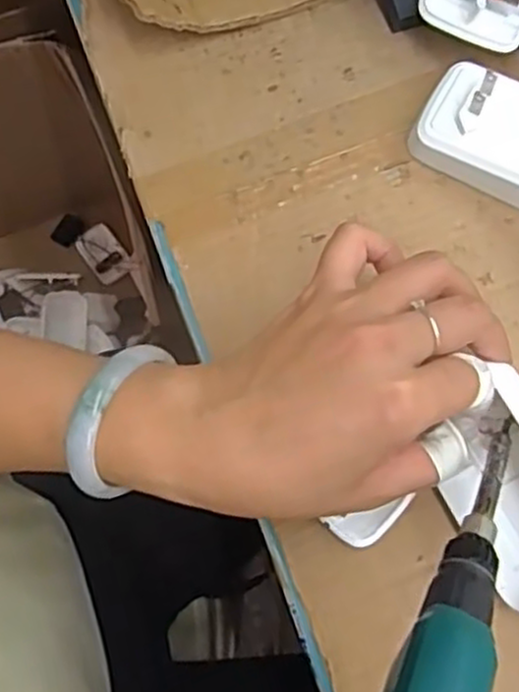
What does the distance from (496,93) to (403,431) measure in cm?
19.3

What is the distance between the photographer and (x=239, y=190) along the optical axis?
14.97 inches

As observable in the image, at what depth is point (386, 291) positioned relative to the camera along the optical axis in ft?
0.91

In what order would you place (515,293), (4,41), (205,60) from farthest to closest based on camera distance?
1. (4,41)
2. (205,60)
3. (515,293)

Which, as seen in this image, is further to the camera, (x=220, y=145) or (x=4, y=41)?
(x=4, y=41)

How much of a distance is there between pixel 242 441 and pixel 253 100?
8.04 inches

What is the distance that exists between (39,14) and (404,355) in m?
0.77

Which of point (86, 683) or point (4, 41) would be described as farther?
point (4, 41)

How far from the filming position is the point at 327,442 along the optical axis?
0.862 feet

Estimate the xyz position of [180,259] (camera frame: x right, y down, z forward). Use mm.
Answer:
(-39, -44, 376)

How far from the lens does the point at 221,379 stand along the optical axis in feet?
0.94

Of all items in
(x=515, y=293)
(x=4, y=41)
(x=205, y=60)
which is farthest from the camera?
(x=4, y=41)

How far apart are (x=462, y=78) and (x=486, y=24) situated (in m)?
0.03

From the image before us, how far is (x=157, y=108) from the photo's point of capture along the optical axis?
0.40 m

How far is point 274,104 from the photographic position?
15.43 inches

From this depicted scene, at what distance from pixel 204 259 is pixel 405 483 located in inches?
5.93

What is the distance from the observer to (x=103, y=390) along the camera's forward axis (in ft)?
0.98

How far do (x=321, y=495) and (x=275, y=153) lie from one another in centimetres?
18.8

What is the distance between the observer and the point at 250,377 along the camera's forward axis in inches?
10.96

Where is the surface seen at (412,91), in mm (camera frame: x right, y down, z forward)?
(83, -138, 385)

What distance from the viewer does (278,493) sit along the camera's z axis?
277 mm

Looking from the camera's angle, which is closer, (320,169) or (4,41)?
(320,169)

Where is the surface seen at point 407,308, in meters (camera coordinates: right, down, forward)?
(0.056, -0.014, 0.275)
